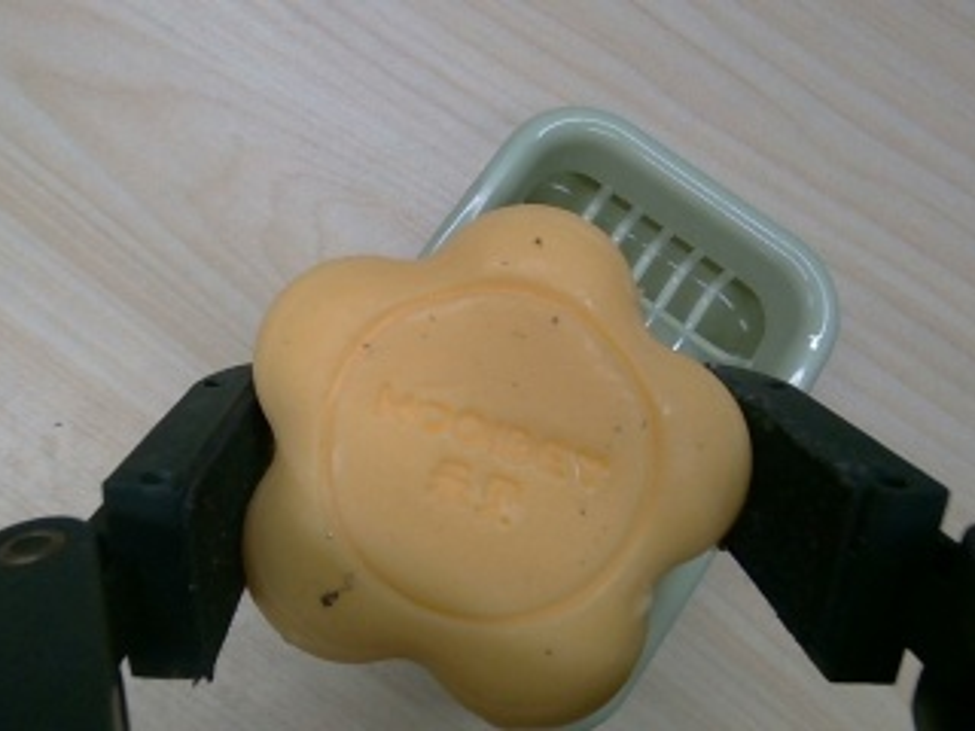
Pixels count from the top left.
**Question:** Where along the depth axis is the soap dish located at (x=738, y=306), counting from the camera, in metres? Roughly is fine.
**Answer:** 0.16 m

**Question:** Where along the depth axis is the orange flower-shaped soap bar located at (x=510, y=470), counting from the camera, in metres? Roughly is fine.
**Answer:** 0.07 m

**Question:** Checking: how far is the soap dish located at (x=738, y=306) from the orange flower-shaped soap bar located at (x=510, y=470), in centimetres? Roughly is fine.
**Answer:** 12 cm

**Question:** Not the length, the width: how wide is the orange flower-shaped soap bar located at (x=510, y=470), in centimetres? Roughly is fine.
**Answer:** 6 cm

